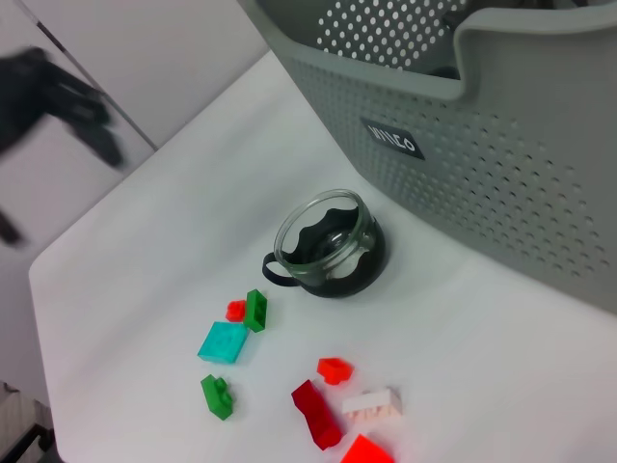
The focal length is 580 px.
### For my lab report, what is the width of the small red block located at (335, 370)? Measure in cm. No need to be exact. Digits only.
2

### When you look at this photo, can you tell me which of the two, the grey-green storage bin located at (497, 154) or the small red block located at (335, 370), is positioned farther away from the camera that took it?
small red block

